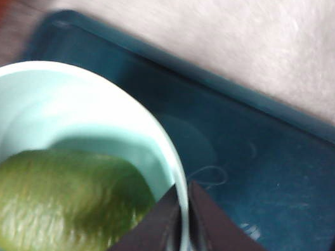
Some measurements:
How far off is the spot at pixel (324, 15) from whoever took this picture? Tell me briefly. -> 19.1 cm from the camera.
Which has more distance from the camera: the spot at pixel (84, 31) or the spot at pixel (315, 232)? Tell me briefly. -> It would be the spot at pixel (84, 31).
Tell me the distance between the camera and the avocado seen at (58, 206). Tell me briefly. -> 11.7 cm from the camera.
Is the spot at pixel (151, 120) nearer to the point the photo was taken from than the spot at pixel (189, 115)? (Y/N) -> Y.
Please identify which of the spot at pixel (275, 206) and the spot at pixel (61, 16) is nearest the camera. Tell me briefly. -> The spot at pixel (275, 206), it seems.
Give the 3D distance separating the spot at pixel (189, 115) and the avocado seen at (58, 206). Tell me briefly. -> Estimated: 11.0 cm.
